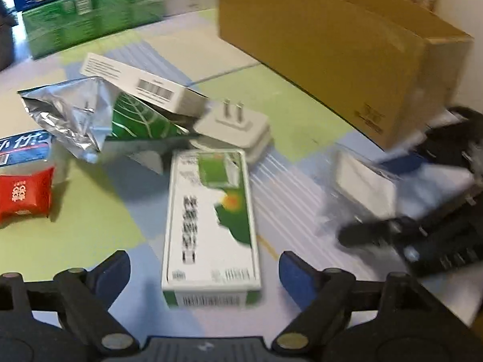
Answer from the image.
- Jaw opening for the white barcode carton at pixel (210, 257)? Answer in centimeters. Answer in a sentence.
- Side to side, the width of the white barcode carton at pixel (210, 257) is about 5.5 cm.
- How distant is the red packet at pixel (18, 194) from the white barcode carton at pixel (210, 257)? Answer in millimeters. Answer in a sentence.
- In the real scene, the white barcode carton at pixel (210, 257) and the red packet at pixel (18, 194) are separated by 168 mm, point to point.
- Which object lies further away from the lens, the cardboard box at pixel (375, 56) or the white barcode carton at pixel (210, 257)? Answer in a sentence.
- Given the cardboard box at pixel (375, 56) and the white barcode carton at pixel (210, 257), the farther one from the lens is the cardboard box.
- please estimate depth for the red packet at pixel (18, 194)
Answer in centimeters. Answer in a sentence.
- The distance between the lens and the red packet at pixel (18, 194) is 21.5 cm.
